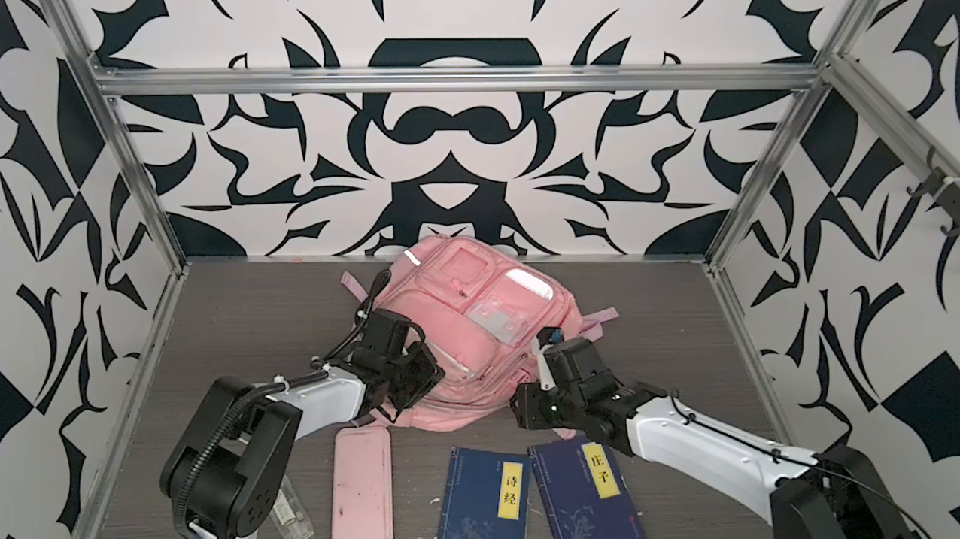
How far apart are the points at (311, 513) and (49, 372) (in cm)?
45.5
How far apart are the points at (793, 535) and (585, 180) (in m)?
0.827
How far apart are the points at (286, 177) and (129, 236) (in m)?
0.325
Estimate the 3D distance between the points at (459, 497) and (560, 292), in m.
0.450
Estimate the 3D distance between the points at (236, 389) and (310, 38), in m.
0.639
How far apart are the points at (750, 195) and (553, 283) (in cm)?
43.0
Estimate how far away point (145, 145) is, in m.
1.065
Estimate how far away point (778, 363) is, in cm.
109.0
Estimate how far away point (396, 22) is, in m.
0.903
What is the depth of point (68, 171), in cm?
91.3
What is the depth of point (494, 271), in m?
1.156
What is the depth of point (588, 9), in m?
0.890
